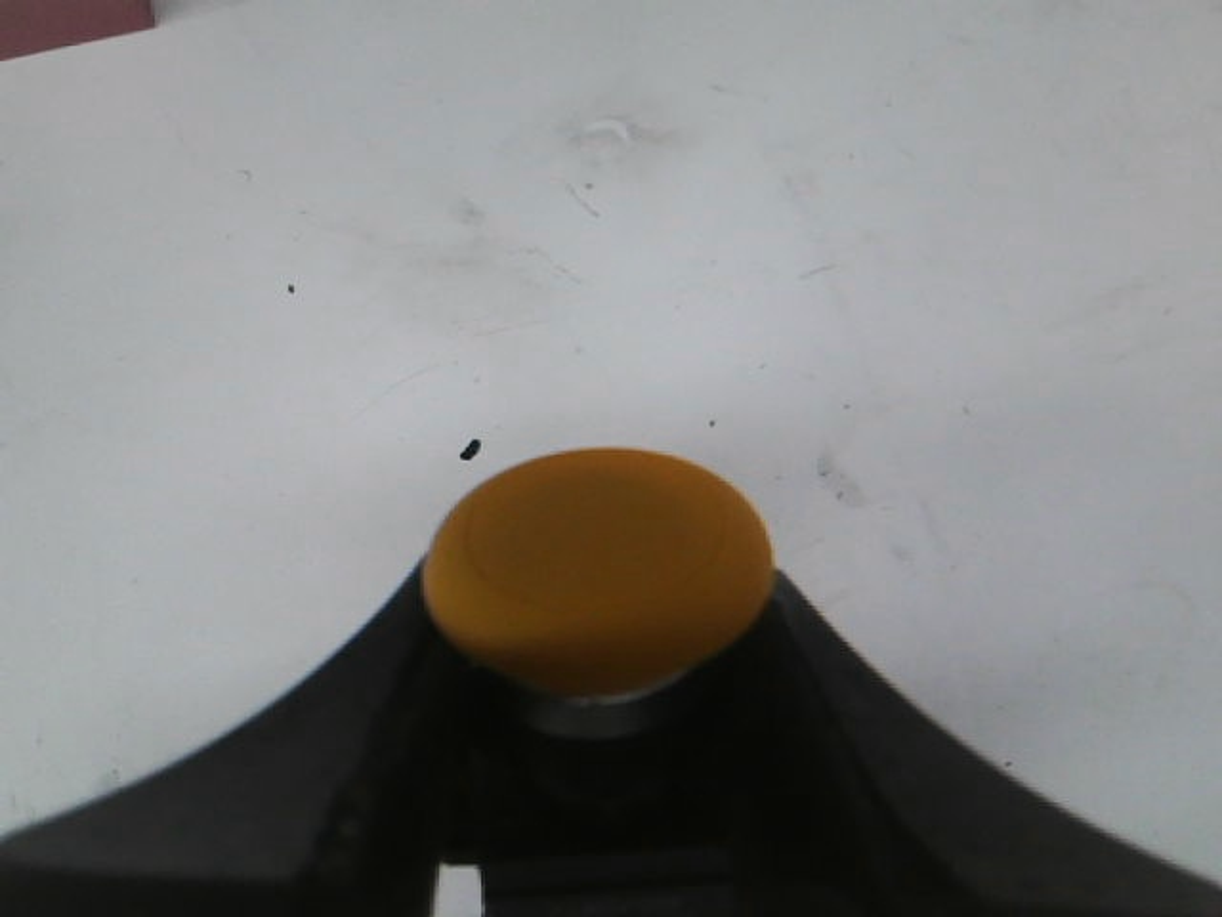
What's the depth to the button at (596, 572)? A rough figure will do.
10 cm
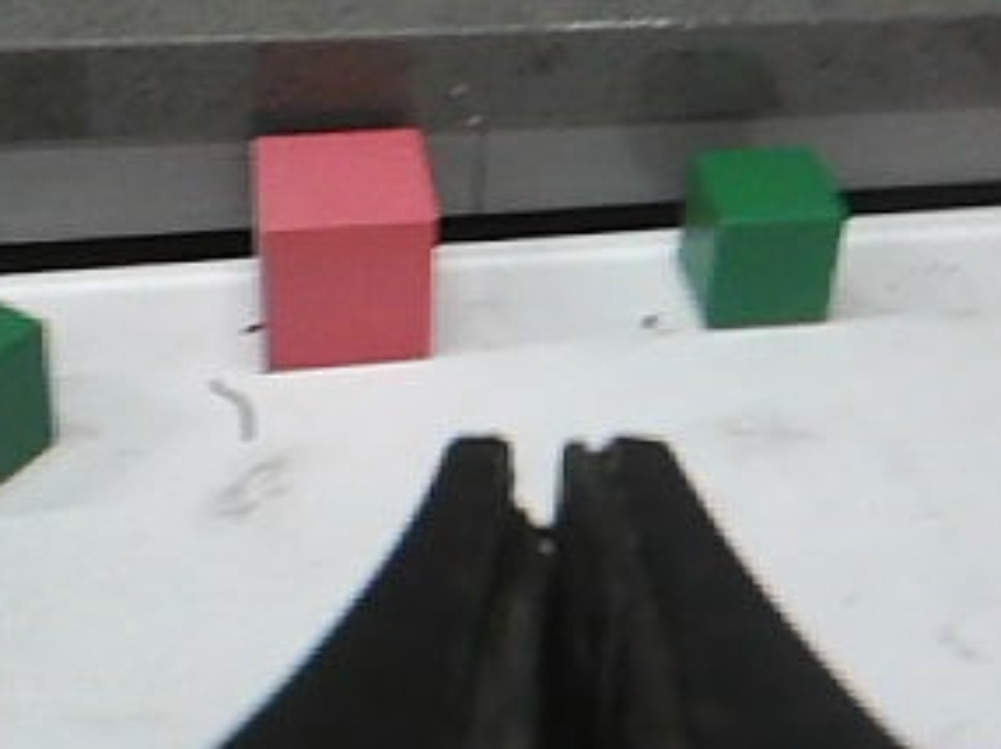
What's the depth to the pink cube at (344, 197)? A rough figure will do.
59 cm
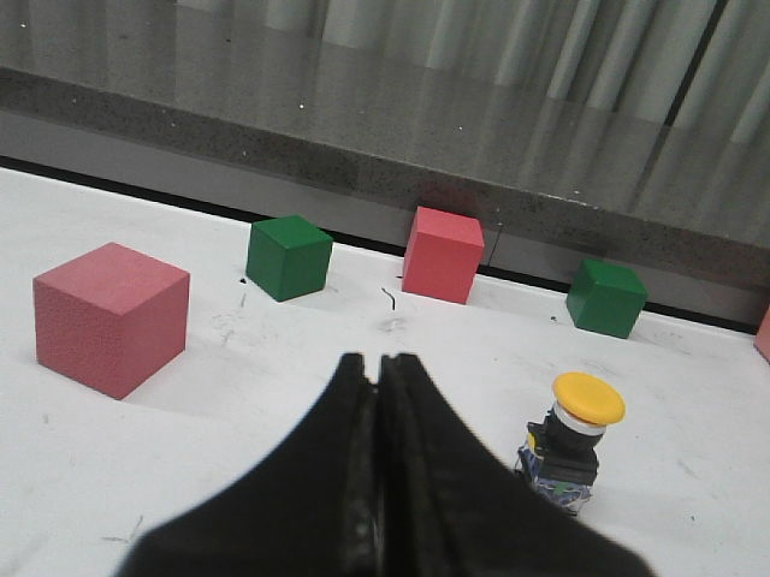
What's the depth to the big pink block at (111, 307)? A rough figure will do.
32 cm
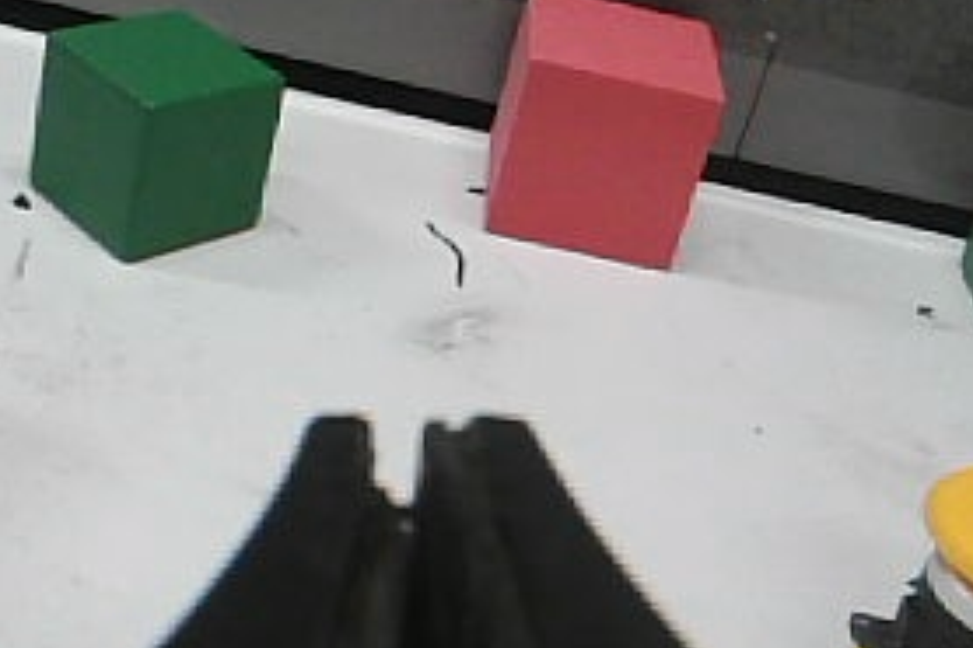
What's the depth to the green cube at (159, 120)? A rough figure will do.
45 cm
